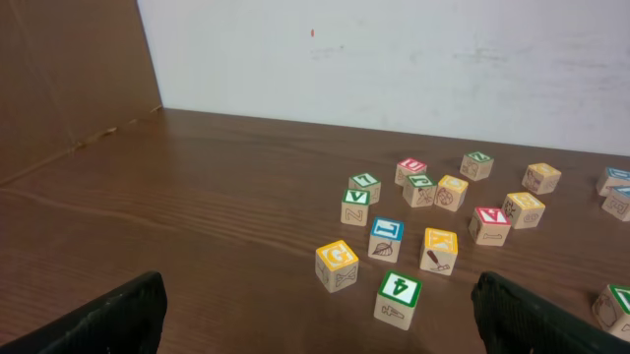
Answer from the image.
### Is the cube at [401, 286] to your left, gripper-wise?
No

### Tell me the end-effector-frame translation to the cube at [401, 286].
2.7 inches to the right, 4.9 inches down, 4.9 inches forward

